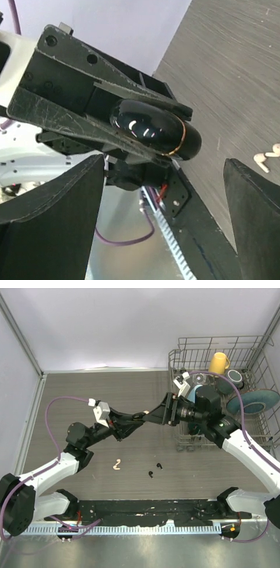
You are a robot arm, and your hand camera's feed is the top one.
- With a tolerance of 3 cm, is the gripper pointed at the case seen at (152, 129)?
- Yes
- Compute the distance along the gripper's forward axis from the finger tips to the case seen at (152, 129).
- That'd be 11 mm.
